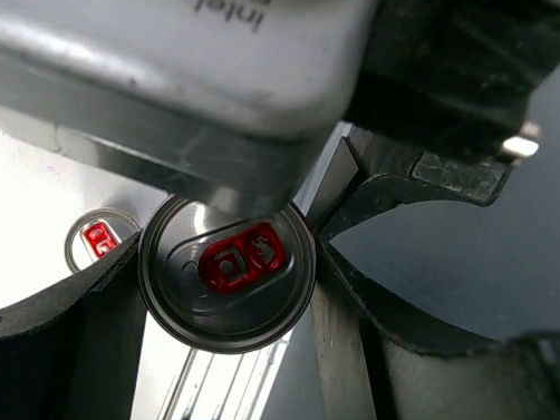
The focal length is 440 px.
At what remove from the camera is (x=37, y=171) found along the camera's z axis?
1.262 feet

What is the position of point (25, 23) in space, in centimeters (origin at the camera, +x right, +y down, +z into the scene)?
(-2.3, -1.7, 3.7)

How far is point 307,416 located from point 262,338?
0.396 metres

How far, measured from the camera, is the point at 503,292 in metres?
0.556

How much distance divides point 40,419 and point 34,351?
1.2 centimetres

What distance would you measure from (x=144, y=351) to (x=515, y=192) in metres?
0.474

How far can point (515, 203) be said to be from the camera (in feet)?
1.834

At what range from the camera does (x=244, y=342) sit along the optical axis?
0.127m

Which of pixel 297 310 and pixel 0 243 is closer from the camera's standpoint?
pixel 297 310

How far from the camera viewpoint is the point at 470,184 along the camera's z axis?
10.0 cm

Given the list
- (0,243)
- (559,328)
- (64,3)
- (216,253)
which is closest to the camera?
(64,3)

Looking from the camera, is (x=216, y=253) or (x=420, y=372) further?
(x=216, y=253)

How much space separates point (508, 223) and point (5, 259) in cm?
55.9

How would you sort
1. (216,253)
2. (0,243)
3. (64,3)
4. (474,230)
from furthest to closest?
(474,230) > (0,243) > (216,253) > (64,3)

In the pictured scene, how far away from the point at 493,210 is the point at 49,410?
56.6 centimetres

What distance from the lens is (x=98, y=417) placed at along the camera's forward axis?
0.093 m

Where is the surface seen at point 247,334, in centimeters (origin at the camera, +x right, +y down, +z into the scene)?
(-1.0, 3.6, 12.7)

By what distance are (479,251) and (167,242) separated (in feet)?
1.648

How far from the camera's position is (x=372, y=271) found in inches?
19.77

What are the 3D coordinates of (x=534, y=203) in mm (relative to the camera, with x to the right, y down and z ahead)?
(320, -9, 568)

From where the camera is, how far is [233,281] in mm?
124

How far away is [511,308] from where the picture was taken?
0.560 meters

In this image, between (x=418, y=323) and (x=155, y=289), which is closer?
(x=418, y=323)
